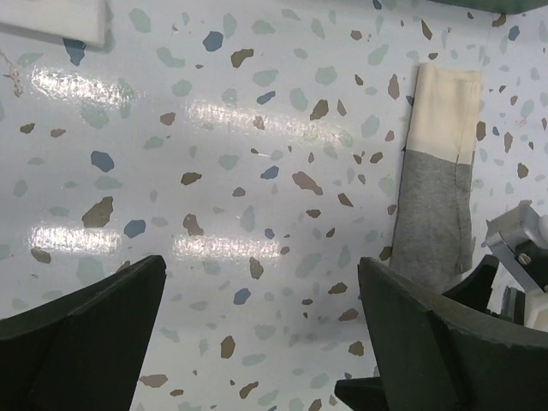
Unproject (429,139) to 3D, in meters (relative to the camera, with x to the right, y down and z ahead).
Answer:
(0.140, -0.064, 0.311)

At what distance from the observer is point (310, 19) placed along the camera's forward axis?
0.841 ft

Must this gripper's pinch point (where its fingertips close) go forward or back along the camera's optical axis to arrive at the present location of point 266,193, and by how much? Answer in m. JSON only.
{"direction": "forward", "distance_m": 0.119}

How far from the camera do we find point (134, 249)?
0.242m

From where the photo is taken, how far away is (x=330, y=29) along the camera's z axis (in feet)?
0.863

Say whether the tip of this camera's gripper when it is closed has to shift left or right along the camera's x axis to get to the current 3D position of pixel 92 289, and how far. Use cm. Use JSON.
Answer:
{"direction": "left", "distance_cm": 4.8}

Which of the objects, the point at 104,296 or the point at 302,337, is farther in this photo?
the point at 302,337

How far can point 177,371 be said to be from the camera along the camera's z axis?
0.267 m

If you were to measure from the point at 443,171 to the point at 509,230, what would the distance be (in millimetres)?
147

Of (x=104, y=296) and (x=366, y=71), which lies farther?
(x=366, y=71)

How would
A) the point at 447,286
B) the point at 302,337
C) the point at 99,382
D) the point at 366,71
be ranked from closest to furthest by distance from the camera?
the point at 99,382 → the point at 366,71 → the point at 302,337 → the point at 447,286

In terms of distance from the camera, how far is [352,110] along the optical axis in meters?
0.280

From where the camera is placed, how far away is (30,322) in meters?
0.075

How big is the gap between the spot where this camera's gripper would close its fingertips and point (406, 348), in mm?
71

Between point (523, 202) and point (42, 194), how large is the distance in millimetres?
452

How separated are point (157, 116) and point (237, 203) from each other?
8.5cm

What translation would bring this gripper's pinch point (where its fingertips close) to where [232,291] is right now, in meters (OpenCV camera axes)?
(-0.030, 0.043, 0.123)

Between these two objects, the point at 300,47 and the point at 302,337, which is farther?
the point at 302,337

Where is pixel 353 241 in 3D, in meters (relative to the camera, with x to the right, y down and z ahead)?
(0.066, 0.030, 0.301)

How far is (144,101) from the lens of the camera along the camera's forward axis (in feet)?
0.750

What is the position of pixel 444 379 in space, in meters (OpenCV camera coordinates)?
(0.037, 0.039, 0.074)

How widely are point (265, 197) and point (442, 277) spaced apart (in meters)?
0.203

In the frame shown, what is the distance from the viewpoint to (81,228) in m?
0.228

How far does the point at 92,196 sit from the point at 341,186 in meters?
0.192

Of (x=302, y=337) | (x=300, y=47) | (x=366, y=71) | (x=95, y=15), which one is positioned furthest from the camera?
(x=302, y=337)

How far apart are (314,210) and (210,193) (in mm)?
89

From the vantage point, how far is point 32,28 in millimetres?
195
